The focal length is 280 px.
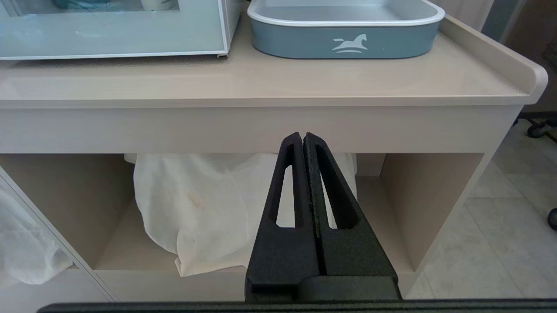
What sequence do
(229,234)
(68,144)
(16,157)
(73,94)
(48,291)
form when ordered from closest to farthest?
(73,94), (68,144), (16,157), (229,234), (48,291)

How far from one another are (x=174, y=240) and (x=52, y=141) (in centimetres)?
39.0

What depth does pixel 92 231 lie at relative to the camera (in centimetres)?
70.7

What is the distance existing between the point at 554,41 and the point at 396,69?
5.489 ft

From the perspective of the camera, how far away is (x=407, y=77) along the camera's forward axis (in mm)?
409

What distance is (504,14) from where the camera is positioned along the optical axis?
4.414 feet

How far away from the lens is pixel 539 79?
35.0 cm

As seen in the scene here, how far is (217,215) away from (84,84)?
38.4cm

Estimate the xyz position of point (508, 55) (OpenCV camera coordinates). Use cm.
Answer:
(33.1, -14.6, 39.3)

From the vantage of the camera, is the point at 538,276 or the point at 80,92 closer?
the point at 80,92

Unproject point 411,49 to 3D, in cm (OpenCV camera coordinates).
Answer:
(21.9, -17.8, 45.3)

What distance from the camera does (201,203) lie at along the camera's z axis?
2.150ft

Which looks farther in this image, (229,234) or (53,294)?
(53,294)

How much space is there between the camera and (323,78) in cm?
41.2

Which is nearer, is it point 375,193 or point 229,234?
point 229,234

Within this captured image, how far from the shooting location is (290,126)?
0.402 metres

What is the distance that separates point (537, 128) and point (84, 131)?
7.227 ft

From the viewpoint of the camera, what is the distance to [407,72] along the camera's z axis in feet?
1.384

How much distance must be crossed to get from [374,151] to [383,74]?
0.118 metres

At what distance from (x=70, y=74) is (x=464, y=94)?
1.904 feet

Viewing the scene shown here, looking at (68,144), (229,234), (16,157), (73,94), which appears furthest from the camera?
(229,234)

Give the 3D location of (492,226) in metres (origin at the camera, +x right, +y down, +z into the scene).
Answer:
(0.982, 0.314, 1.255)

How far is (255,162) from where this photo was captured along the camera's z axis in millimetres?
592
